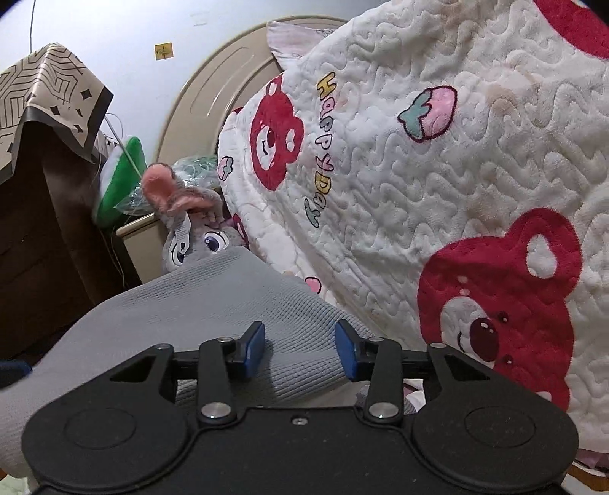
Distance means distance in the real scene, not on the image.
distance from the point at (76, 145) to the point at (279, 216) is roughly 40.2 cm
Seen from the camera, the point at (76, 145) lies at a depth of 27.7 cm.
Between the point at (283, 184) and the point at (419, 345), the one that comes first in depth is the point at (419, 345).
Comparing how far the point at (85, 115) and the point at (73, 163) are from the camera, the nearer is the point at (85, 115).
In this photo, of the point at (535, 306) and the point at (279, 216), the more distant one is the point at (279, 216).
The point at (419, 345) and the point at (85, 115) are 59.0 cm apart.
